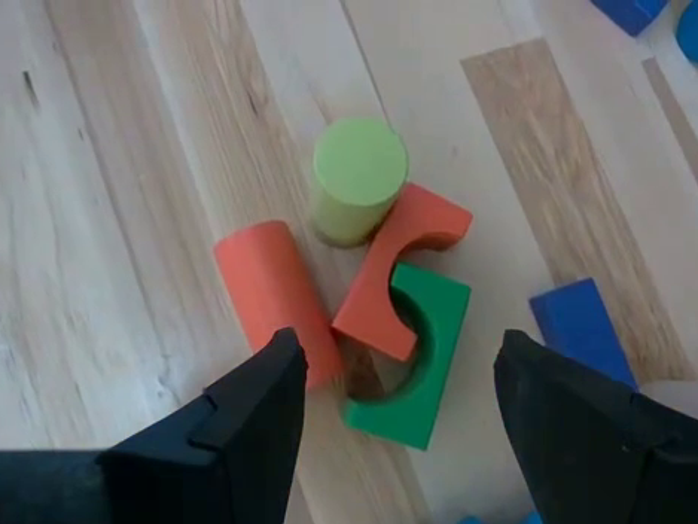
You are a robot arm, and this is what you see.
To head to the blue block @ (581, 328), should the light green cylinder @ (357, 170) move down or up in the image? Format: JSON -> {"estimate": "down"}
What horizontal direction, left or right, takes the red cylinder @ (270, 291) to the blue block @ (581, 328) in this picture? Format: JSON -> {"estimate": "right"}
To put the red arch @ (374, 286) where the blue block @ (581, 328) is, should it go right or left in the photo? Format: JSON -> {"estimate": "right"}
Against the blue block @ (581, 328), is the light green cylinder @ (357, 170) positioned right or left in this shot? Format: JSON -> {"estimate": "left"}
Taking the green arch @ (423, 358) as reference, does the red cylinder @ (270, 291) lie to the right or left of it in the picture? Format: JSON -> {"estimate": "left"}
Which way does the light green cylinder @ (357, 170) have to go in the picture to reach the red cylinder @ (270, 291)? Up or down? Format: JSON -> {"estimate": "down"}
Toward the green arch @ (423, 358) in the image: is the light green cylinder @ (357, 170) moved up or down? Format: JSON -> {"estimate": "down"}
